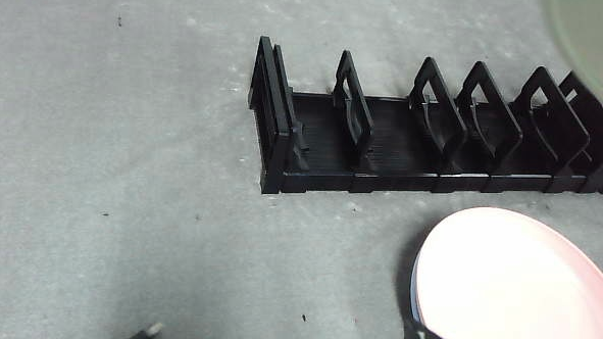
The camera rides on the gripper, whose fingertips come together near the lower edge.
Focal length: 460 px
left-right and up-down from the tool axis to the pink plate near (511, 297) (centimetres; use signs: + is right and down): (20.0, 13.3)
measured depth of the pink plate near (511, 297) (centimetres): 41.1
